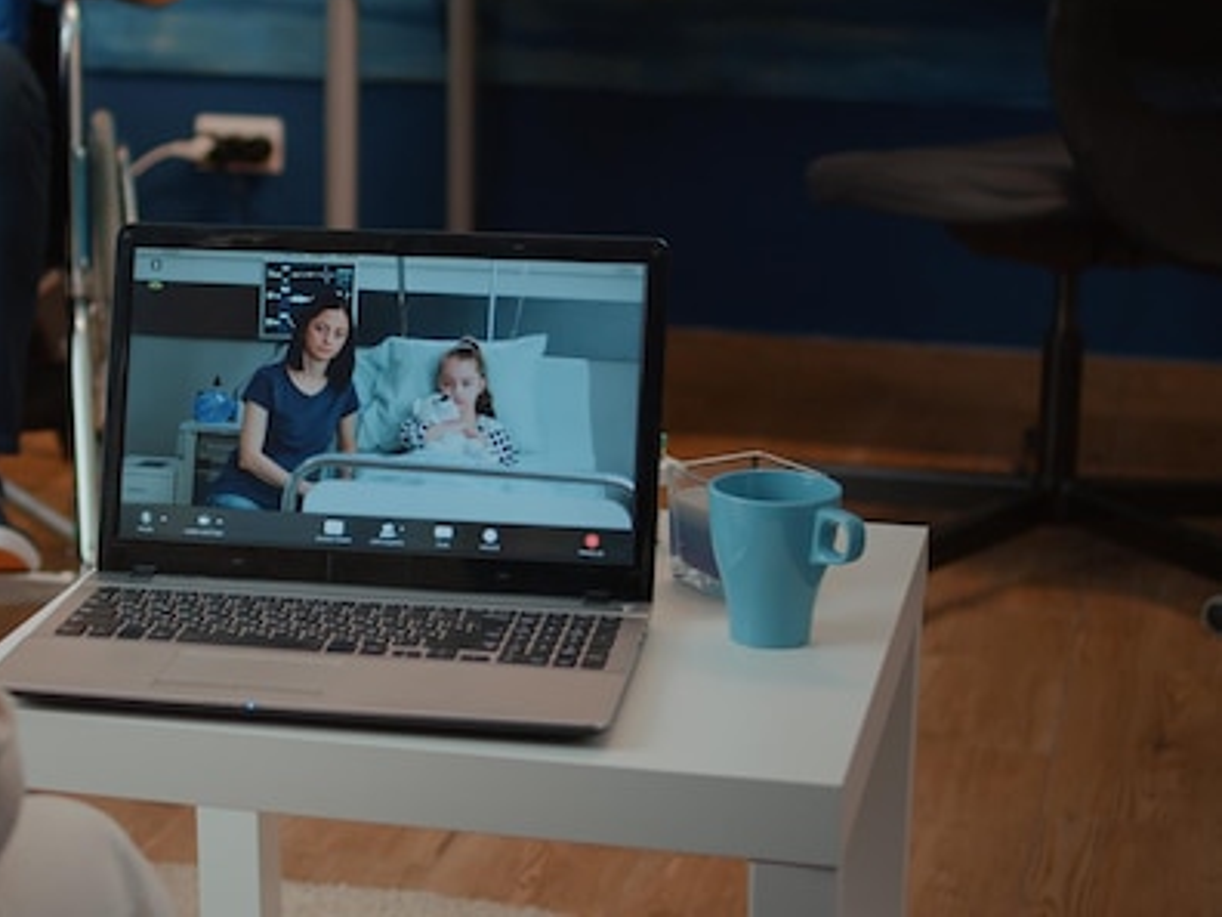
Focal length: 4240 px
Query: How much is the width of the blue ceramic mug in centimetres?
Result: 11
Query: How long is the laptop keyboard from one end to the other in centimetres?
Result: 32
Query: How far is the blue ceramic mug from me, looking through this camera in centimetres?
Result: 251
